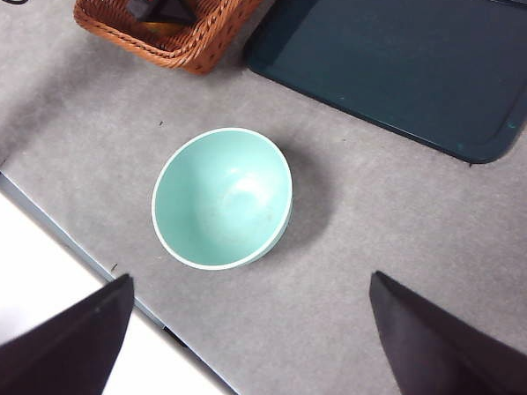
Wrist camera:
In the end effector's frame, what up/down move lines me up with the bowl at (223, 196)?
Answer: Down by 6.9 cm.
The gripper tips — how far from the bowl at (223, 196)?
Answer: ~25.5 cm.
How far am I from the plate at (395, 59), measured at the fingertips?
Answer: ~32.0 cm.
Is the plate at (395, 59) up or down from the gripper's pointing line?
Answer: Up.
